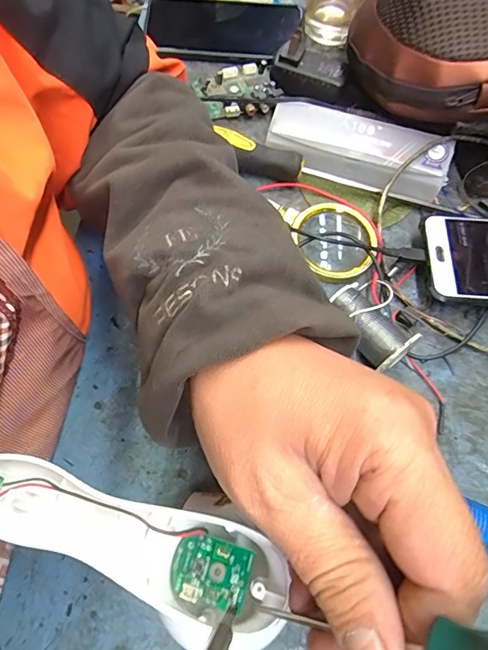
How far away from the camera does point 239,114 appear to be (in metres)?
0.422

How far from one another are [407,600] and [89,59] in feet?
0.929

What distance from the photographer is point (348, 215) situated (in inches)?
14.93

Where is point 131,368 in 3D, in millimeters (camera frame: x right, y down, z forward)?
(-79, 30, 319)

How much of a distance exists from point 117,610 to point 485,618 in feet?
0.710

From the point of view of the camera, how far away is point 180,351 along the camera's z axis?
6.64 inches

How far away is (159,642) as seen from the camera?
0.260 m

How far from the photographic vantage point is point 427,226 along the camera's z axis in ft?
1.200

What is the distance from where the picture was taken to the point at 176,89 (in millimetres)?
283

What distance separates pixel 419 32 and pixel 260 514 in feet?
1.163

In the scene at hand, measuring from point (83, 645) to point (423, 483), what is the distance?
0.748ft

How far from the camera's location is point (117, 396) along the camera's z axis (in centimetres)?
31.0

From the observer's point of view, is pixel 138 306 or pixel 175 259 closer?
pixel 175 259

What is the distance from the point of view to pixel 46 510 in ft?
0.776

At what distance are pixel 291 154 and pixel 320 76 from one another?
9.7 cm

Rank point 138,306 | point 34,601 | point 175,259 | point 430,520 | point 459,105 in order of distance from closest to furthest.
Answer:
1. point 430,520
2. point 175,259
3. point 138,306
4. point 34,601
5. point 459,105

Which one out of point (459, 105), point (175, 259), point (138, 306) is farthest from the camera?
point (459, 105)

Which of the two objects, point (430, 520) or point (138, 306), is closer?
point (430, 520)

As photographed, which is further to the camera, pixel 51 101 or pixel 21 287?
pixel 51 101

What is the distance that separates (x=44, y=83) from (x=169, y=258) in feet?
0.398

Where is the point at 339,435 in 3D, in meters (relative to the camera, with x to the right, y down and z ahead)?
(0.029, 0.034, 0.142)

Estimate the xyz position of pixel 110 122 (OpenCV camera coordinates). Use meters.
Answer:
(-0.079, -0.121, 0.264)

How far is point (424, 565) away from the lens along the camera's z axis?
13.1 centimetres
